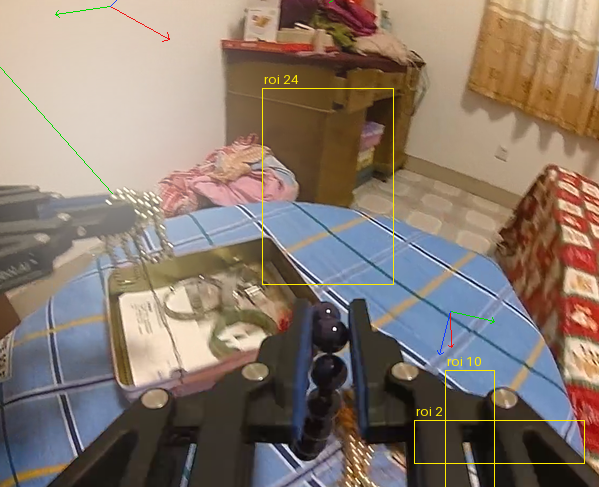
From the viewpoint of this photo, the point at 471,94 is 1760 millimetres away.
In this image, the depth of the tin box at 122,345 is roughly 279 millimetres.
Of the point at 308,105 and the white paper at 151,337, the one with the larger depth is the point at 308,105.
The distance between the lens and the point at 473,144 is 1918 millimetres.
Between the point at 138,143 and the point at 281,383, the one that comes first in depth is the point at 281,383.
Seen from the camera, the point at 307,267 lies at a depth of 416 millimetres.
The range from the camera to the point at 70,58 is 761 millimetres.
